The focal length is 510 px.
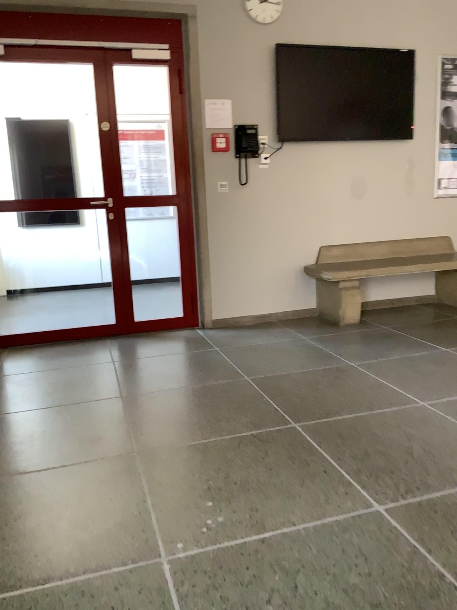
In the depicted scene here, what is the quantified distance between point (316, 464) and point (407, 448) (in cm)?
40

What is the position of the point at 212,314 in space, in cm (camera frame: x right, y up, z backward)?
(-13, -14, -424)

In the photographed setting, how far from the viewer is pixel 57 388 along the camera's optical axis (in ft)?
9.59

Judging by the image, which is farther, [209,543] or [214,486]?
[214,486]

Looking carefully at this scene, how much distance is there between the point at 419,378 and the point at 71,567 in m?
2.07

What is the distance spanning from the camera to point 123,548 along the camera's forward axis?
5.01 feet

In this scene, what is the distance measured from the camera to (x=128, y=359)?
3.41m

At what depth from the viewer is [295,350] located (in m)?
3.46

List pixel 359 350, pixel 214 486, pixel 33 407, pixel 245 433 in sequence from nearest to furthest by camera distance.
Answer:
1. pixel 214 486
2. pixel 245 433
3. pixel 33 407
4. pixel 359 350

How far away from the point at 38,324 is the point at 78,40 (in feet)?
7.22

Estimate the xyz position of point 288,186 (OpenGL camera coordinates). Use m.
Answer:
(0.51, 0.95, -4.27)

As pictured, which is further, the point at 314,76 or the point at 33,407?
the point at 314,76

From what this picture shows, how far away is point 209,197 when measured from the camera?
4.11 m

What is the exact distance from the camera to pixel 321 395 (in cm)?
265

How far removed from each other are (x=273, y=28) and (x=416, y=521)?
374cm

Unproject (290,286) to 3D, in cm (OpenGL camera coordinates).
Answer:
(55, 11, -443)

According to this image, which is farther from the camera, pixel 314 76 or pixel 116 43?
pixel 314 76

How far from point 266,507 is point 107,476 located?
2.08 feet

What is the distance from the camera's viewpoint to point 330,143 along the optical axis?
4293 mm

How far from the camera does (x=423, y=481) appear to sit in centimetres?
181

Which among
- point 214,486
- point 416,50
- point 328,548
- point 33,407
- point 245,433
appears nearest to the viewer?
point 328,548

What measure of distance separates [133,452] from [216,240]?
2.37 metres

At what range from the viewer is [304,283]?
14.7 ft
